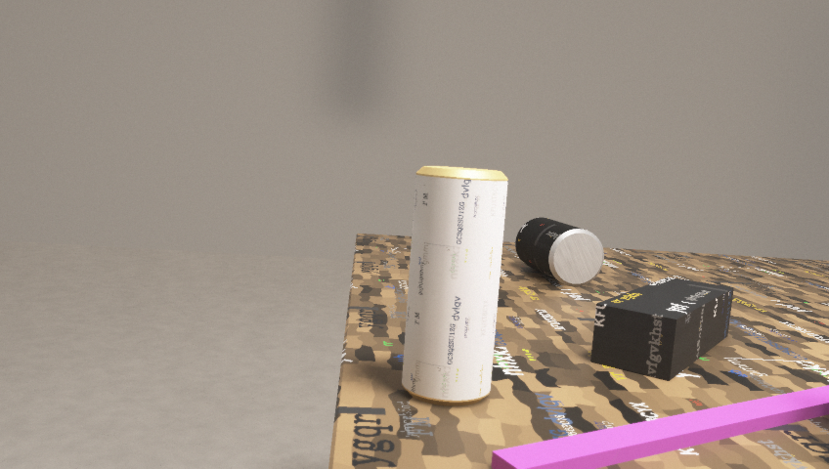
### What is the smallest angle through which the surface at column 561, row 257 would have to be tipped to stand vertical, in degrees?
About 0°

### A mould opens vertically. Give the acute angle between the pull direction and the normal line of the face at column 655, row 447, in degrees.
About 90°

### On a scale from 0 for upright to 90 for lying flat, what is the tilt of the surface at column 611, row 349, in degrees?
About 0°

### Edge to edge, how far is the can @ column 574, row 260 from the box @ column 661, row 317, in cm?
About 16 cm

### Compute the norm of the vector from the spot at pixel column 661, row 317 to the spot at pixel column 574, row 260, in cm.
About 31 cm

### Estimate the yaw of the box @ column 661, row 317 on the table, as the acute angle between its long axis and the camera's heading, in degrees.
About 36°

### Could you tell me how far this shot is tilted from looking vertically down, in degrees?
About 83°

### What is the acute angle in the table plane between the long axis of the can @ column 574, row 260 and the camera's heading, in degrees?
About 11°

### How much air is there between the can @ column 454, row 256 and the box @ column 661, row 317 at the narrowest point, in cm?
About 11 cm

